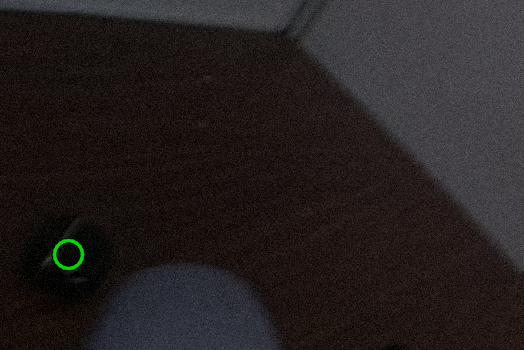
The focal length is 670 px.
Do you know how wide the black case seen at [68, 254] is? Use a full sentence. The real-world width of the black case seen at [68, 254] is close to 4.4 cm.
